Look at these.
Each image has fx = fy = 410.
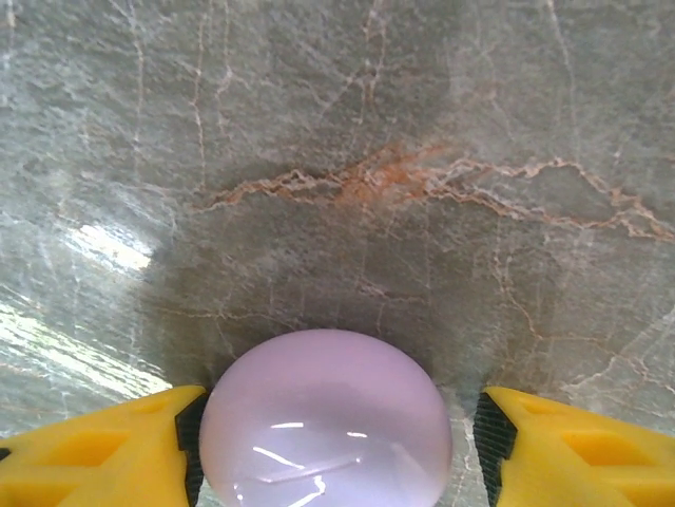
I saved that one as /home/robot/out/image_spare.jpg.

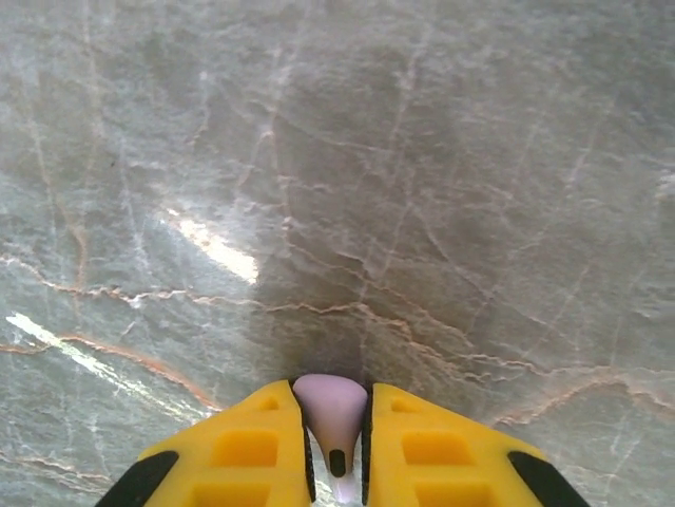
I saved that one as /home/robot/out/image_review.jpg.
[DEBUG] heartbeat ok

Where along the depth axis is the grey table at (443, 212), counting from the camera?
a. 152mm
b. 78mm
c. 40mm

b.

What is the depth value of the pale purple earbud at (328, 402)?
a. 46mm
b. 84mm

b.

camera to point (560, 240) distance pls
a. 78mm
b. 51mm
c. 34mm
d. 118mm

a.

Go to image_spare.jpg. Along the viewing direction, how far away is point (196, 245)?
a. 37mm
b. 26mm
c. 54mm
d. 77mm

d.

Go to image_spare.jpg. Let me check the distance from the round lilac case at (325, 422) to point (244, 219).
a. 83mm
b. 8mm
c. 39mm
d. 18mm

c.

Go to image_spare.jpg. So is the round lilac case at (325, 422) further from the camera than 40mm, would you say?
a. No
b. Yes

b.

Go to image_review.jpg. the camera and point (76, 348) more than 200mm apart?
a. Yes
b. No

b.

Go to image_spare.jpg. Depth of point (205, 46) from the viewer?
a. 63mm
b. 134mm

a.

